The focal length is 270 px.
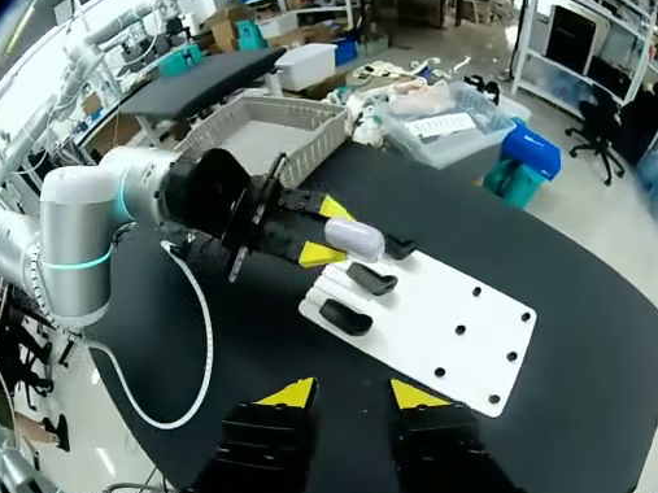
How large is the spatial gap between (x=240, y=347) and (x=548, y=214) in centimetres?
168.9

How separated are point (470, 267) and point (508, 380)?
16.9 cm

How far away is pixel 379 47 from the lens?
2783mm

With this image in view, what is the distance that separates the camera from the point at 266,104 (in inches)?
24.05

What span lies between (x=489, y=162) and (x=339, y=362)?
78.0 cm

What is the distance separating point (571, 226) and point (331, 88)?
1747mm

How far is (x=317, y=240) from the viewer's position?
232 millimetres

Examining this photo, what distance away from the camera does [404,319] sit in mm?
326

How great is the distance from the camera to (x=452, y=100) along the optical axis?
0.78 meters

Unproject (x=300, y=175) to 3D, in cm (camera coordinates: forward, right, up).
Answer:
(49.0, -5.3, 13.0)

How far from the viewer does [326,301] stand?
0.33 metres

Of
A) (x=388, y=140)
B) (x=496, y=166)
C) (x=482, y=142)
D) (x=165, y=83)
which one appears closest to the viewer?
(x=482, y=142)

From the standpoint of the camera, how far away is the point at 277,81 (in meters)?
1.32

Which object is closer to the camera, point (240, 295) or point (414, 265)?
point (414, 265)

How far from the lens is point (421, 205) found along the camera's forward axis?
430 mm

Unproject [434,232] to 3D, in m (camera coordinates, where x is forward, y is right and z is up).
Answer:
(0.398, 0.160, 0.023)

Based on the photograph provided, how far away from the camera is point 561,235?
0.36 metres

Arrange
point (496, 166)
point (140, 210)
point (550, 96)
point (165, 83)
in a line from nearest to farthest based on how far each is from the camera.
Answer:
1. point (140, 210)
2. point (496, 166)
3. point (165, 83)
4. point (550, 96)

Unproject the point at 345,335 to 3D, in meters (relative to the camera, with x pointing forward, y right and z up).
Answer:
(0.331, 0.020, -0.112)

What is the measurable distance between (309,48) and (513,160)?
1.45 m

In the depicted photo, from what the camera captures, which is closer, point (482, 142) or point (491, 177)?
point (482, 142)

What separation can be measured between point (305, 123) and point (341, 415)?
0.58 m

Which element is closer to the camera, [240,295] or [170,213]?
[170,213]
